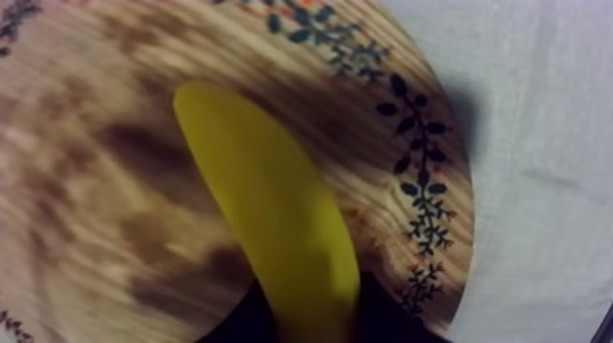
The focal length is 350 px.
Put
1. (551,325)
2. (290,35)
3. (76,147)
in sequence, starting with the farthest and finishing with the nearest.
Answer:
(551,325), (76,147), (290,35)

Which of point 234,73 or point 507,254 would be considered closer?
point 234,73

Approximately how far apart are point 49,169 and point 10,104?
0.05 metres

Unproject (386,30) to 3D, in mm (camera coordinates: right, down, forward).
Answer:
(32, -57, 130)

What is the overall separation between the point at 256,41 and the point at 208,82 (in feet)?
0.09

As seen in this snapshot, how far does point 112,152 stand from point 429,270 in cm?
16.5

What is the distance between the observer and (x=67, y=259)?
0.575ft

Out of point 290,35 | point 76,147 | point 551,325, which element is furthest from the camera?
point 551,325

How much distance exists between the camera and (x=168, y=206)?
0.16 meters

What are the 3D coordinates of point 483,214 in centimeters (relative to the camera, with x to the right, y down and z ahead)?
(9.1, 2.0, 16.3)

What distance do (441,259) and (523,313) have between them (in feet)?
0.31

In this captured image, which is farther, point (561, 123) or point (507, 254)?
point (507, 254)

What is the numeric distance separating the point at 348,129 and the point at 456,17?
0.233ft

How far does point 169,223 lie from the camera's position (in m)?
0.17

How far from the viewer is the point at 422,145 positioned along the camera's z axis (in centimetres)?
14.2

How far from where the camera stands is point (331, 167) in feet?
0.48

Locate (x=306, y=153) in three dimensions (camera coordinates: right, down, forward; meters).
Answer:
(0.000, -0.009, 0.146)

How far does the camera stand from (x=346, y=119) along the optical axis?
0.14 meters

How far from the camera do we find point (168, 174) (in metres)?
0.16

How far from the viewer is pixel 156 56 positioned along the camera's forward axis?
0.462ft

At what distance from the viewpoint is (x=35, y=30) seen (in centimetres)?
13.7

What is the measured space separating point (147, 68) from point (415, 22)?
12.0cm
